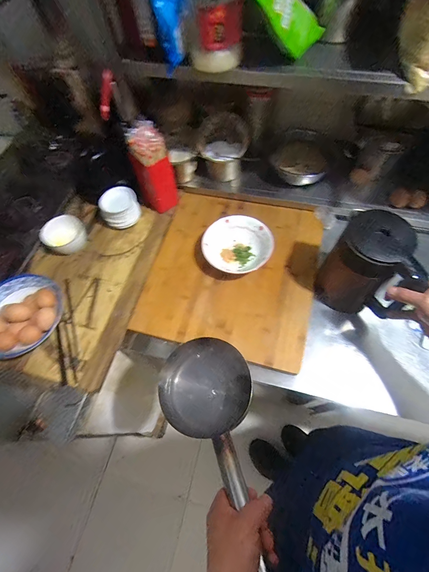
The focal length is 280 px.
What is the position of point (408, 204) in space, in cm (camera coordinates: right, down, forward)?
(58.4, -24.5, 84.5)

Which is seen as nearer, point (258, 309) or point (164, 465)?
point (258, 309)

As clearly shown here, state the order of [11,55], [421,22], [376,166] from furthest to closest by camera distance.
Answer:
1. [11,55]
2. [376,166]
3. [421,22]

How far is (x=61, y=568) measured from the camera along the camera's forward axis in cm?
116.8

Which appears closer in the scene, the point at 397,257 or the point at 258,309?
the point at 397,257

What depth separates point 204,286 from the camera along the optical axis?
0.738 meters

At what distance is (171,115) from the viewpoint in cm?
80.3

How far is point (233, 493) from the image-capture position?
0.395 metres

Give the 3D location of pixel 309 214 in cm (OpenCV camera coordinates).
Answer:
(28.5, -21.3, 83.7)

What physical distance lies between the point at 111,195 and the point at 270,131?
526 mm

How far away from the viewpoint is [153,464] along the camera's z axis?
3.958 ft

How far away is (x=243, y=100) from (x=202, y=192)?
10.78 inches

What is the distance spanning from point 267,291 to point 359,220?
0.271m

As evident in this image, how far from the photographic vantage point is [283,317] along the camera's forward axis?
0.700m

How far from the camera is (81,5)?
0.569m

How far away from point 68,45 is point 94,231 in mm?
529

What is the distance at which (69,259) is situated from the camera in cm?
78.1

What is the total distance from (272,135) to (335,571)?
0.968 metres

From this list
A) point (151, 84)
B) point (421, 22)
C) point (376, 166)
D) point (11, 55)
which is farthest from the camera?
point (11, 55)

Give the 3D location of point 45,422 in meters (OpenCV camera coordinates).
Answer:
(-0.365, 0.296, 0.606)

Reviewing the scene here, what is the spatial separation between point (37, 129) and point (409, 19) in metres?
1.221

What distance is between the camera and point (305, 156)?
87.9 centimetres

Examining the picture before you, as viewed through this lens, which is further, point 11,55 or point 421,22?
point 11,55
